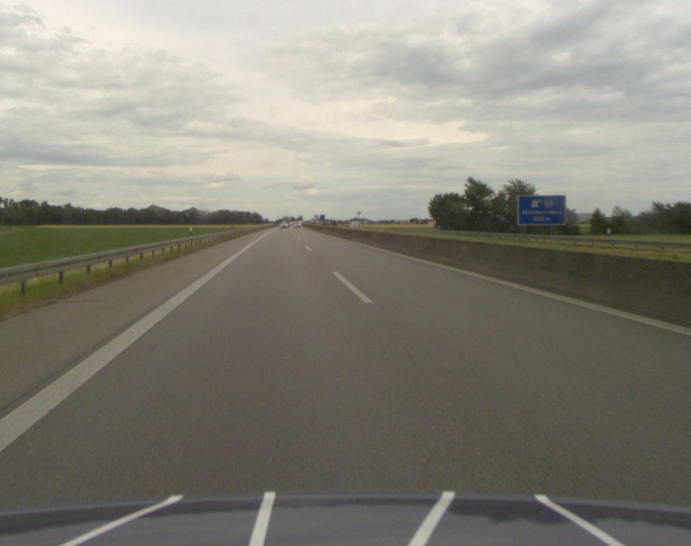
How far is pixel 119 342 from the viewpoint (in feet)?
23.8

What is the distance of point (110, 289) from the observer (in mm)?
13010

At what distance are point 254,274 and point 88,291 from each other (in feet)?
17.5

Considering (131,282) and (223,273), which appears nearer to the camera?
(131,282)

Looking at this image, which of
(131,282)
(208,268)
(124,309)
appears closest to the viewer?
(124,309)

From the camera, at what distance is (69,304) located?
10.7 m

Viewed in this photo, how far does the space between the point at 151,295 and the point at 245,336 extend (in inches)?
203

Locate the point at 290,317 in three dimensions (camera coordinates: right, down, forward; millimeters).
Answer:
(-1026, 751, 9155)

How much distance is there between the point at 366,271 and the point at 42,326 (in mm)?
10163

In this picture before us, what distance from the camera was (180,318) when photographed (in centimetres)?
899

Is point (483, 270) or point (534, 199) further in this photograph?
point (534, 199)

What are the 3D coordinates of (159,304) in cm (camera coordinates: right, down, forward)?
(-386, 66, 1050)

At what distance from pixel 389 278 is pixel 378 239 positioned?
55.1 ft

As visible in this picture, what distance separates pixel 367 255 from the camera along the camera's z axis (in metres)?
23.8

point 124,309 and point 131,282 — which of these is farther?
point 131,282

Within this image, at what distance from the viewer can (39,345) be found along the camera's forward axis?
6967 millimetres

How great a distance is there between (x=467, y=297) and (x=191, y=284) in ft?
23.3

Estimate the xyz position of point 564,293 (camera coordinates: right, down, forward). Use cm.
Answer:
(413, 35, 1108)

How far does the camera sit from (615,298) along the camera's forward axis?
961cm

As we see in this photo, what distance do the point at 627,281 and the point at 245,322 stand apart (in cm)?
635

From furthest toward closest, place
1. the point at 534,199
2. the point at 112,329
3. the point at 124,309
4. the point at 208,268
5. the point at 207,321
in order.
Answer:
the point at 534,199, the point at 208,268, the point at 124,309, the point at 207,321, the point at 112,329

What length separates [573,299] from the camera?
10763mm

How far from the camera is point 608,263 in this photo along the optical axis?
33.1 ft
